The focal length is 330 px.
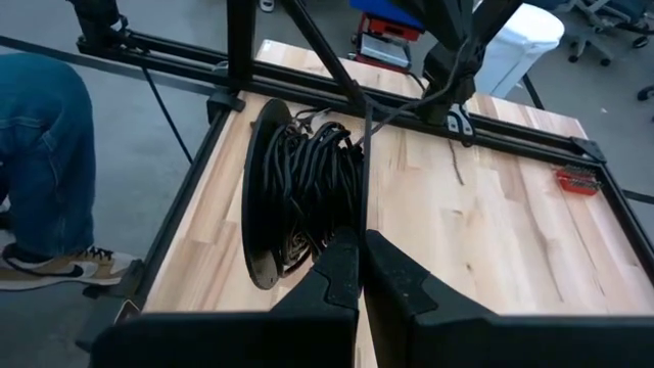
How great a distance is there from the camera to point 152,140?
1434mm

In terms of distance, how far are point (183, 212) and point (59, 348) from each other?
2.864ft

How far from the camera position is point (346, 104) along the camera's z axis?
2.012ft

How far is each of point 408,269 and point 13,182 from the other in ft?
2.68

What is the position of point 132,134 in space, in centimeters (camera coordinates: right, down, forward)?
(-85.5, -22.4, 143.1)

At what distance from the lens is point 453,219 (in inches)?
20.54

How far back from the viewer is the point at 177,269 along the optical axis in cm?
38.7

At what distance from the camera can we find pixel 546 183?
620 mm

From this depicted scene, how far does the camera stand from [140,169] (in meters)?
1.34

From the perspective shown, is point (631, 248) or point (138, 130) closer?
point (631, 248)

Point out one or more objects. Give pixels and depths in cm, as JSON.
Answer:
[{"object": "dark disc", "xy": [255, 194], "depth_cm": 12.0}, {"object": "round coil", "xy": [311, 194], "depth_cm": 12.3}]

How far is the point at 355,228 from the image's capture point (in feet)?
0.39

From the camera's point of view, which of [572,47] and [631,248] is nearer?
[631,248]

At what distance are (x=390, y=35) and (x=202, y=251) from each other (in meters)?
1.99

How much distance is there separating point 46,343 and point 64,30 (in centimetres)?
163.6

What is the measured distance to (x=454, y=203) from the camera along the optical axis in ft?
1.78

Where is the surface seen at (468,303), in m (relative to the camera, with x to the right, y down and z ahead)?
(0.026, 0.022, 0.062)

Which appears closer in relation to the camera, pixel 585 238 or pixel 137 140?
pixel 585 238
